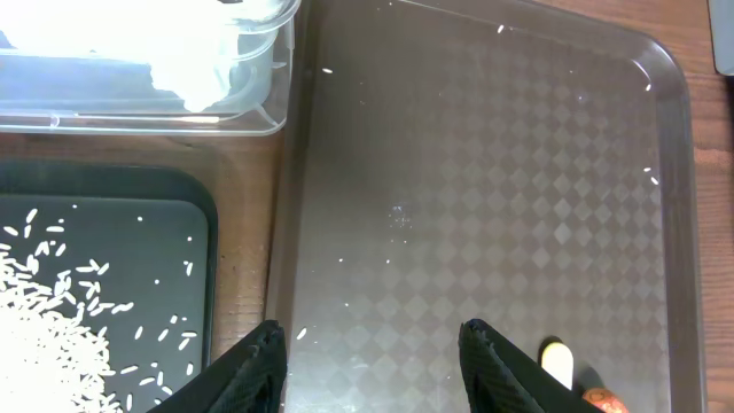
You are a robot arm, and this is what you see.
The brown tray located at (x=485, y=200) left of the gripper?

no

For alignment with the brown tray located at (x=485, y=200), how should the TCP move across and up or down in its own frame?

right by 7.8 cm, down by 3.3 cm

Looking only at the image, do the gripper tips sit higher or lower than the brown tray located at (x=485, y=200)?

lower

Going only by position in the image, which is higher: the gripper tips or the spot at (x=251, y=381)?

the gripper tips

